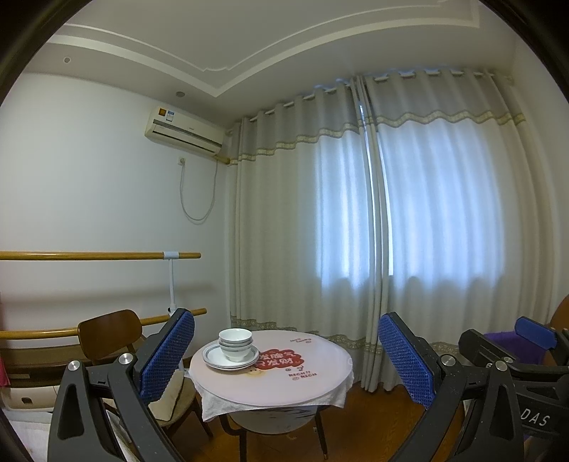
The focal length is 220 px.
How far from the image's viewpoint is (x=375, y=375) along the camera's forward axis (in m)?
1.374

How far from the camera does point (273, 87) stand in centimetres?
173.2

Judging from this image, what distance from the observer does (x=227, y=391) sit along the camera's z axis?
0.546 meters

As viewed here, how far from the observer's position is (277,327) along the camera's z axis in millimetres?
1927

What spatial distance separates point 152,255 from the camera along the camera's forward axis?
4.460ft

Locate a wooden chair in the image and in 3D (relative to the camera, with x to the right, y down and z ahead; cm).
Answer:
(107, 331), at (-86.4, 39.6, 78.0)

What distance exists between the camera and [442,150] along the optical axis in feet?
3.990

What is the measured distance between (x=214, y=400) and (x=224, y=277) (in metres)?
1.957

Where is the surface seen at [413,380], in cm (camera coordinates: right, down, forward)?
(6.0, 6.1, 7.8)

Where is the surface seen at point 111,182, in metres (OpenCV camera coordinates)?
(-1.392, -0.542, 1.344)

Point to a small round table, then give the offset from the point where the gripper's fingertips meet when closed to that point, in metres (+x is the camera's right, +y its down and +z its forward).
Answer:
(302, 387), offset (0.055, 0.376, 0.444)

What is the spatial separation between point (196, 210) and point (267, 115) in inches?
50.24

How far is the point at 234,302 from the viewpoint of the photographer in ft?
7.365

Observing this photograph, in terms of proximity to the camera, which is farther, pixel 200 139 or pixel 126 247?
pixel 200 139

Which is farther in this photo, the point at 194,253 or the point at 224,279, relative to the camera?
the point at 224,279

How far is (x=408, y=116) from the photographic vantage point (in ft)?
4.338

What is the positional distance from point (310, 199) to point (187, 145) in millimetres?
1361

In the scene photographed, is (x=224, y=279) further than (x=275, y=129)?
Yes

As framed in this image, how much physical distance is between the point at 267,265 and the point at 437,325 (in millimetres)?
1507
